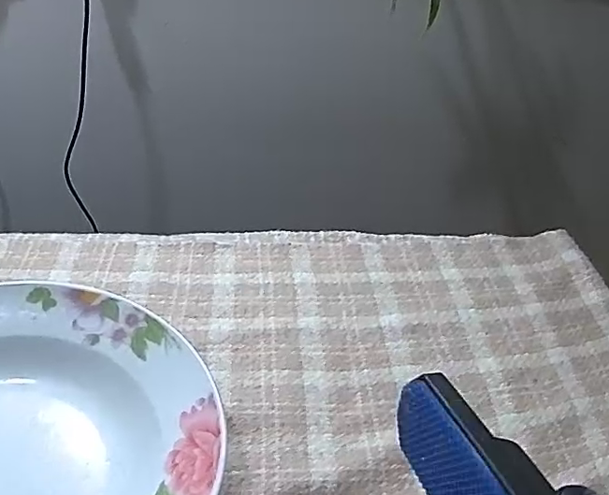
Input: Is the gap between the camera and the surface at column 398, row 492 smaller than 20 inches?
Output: yes
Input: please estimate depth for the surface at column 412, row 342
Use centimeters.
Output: Roughly 30.5 centimeters from the viewpoint.
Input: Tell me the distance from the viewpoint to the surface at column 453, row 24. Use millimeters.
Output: 487 millimeters.
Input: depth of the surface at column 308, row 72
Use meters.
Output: The depth is 0.495 meters.
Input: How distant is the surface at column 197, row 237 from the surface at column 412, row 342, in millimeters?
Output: I'd say 152 millimeters.
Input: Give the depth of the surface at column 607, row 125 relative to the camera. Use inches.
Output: 22.4 inches from the camera.
